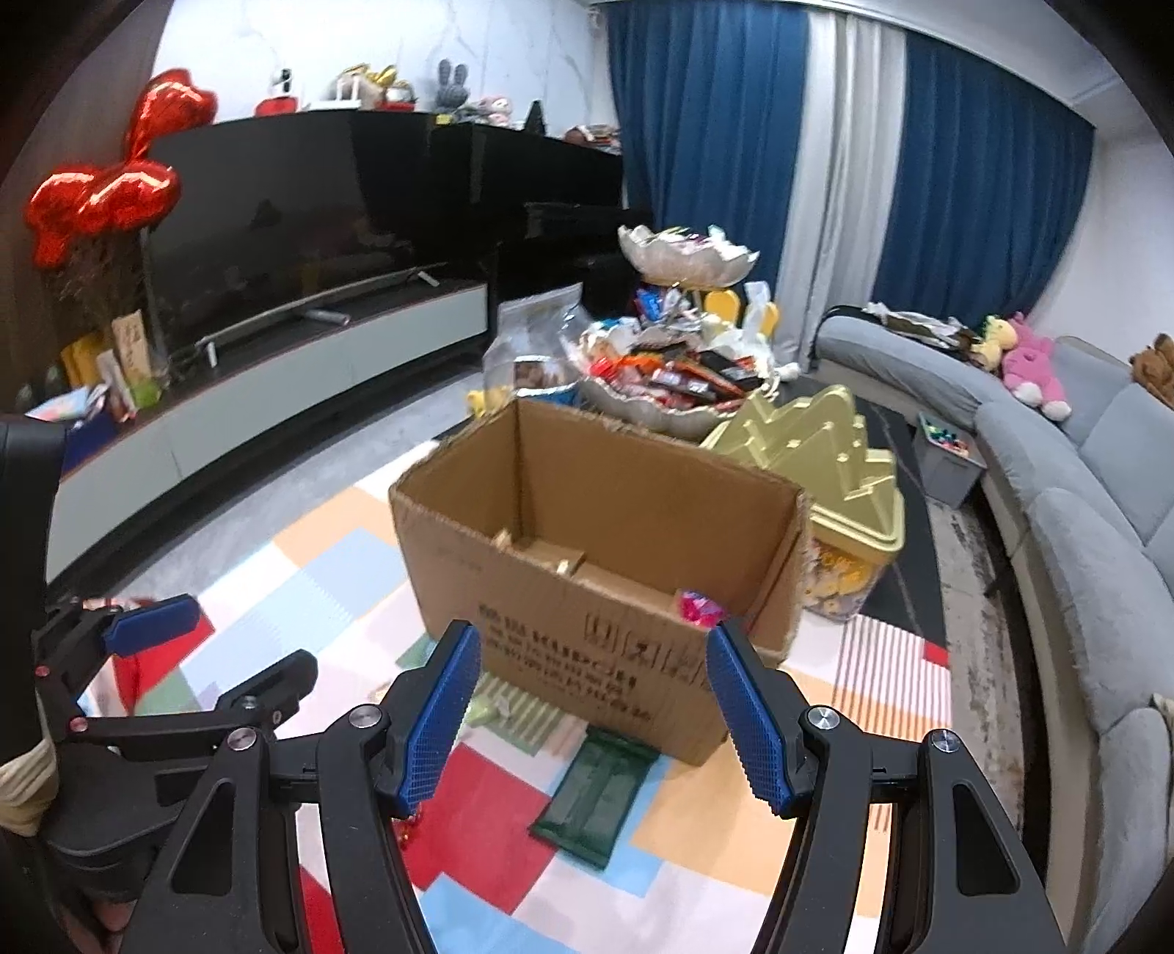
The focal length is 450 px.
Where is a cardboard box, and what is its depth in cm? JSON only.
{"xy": [646, 518], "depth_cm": 35.4}
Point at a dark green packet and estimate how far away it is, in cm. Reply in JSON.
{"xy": [585, 816], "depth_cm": 23.3}
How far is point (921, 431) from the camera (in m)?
1.354
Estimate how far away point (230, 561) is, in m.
0.878
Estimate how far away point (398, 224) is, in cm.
140.3
